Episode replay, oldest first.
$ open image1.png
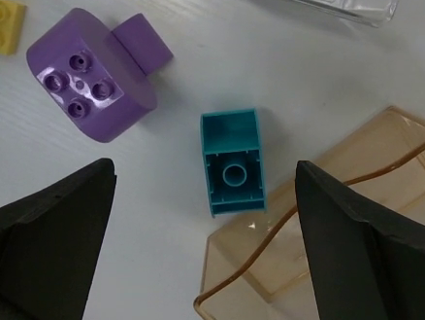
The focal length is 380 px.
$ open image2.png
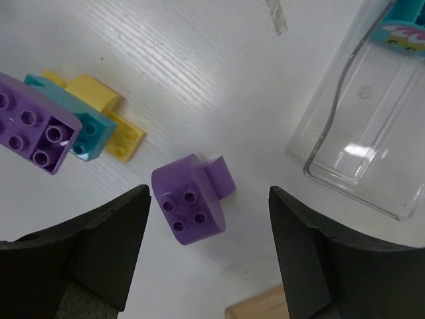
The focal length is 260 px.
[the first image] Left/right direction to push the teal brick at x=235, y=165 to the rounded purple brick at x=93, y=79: left.
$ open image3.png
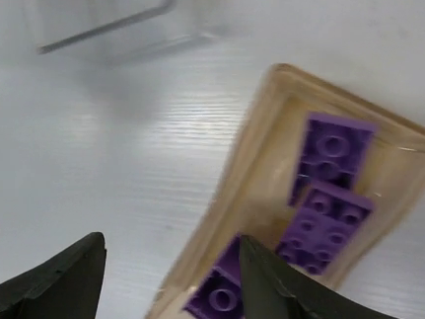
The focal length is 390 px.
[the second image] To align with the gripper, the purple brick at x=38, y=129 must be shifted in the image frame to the right.
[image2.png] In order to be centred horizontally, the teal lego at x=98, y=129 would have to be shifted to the right.
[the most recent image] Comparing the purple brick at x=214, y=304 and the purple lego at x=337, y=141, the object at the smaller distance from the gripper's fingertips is the purple brick.
